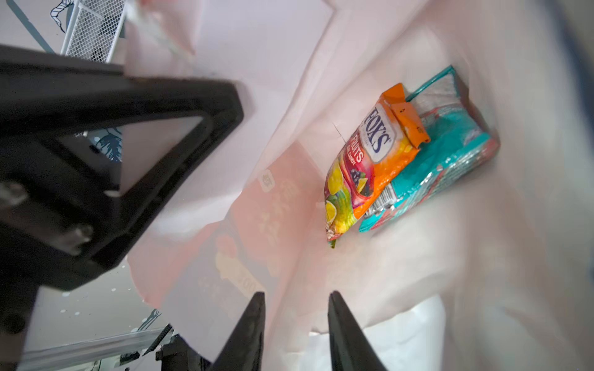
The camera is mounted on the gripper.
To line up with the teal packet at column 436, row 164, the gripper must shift right.
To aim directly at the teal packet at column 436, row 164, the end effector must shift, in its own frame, up.
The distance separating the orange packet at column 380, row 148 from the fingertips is 13.6cm.
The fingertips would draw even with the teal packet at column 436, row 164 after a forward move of 7.8cm.
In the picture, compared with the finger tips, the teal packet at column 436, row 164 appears higher.
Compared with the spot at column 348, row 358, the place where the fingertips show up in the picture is higher.
